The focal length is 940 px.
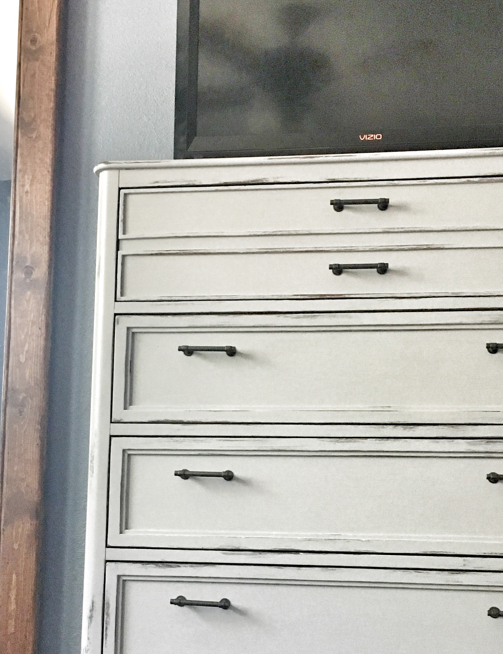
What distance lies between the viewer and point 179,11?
2019 mm

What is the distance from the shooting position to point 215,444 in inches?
65.1

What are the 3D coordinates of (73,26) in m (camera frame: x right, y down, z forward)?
(-0.43, -0.73, 2.34)

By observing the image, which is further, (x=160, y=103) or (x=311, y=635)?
(x=160, y=103)

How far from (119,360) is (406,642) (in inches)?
27.8

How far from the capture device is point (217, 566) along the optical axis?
5.29 ft

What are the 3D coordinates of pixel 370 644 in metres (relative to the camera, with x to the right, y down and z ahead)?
(0.20, 0.54, 1.55)

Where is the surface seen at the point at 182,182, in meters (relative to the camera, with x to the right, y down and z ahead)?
(-0.13, -0.27, 1.75)

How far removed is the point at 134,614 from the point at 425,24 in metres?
1.30

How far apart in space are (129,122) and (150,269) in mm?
672

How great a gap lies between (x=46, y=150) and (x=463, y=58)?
0.97 meters

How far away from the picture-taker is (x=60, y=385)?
7.17 ft

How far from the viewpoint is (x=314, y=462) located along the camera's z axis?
1.63 meters

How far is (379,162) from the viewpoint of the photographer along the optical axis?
5.58ft

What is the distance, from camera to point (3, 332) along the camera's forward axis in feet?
7.24

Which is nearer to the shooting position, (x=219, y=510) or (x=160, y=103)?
(x=219, y=510)

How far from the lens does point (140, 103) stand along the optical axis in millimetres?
2283

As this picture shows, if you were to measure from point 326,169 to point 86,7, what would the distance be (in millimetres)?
966

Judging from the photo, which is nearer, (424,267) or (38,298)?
(424,267)

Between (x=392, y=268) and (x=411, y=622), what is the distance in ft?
2.01

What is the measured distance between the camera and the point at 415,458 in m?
1.60
